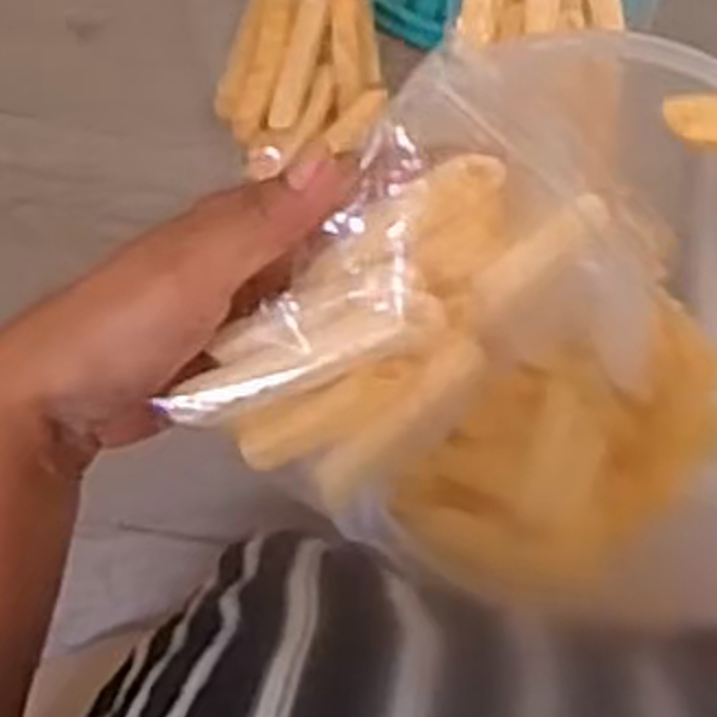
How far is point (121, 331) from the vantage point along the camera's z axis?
404 millimetres

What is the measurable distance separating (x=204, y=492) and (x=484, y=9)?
0.257 m

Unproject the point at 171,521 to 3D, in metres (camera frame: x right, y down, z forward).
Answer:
(-0.089, 0.077, 0.682)

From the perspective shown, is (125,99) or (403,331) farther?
(125,99)

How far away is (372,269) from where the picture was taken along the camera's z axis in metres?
0.420

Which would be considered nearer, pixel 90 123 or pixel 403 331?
pixel 403 331

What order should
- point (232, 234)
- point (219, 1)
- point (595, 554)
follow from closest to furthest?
point (232, 234) < point (595, 554) < point (219, 1)

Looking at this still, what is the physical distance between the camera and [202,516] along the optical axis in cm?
68.6

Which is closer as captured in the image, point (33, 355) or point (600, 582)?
point (33, 355)

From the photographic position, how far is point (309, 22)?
0.662m

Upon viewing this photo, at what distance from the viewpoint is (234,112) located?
673mm

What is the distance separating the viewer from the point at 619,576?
2.015 feet

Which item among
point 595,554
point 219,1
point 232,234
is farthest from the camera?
point 219,1

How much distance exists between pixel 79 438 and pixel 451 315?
0.389ft

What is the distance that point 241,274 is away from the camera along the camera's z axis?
410 mm

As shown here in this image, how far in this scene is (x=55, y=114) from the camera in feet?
2.226

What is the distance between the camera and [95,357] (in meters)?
0.407

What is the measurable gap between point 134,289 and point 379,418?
3.36 inches

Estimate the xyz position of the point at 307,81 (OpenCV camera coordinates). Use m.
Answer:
(-0.024, -0.127, 0.664)

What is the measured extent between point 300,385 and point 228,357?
2.7 cm

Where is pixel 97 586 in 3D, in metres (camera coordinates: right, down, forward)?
(-0.122, 0.107, 0.670)

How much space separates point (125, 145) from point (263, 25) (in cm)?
8.6

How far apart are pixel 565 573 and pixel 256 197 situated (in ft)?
0.872
